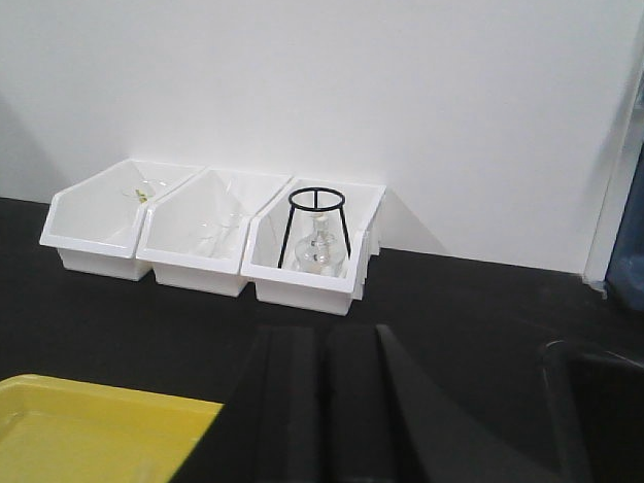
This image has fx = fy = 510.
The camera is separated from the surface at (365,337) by 4.2 in.
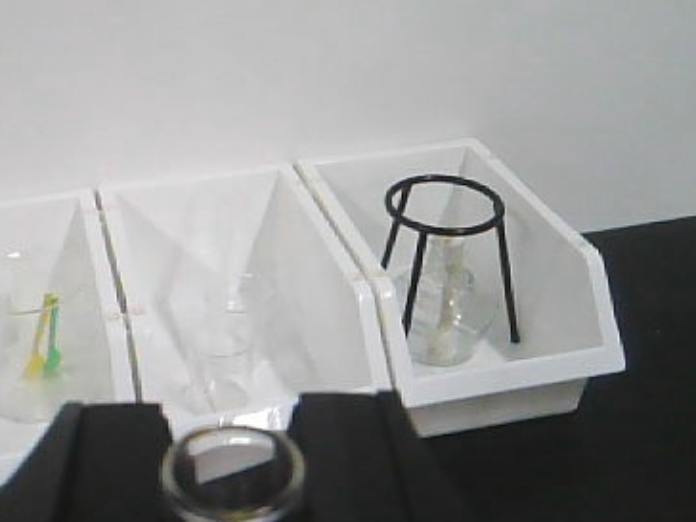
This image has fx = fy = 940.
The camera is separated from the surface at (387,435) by 4.3 in.
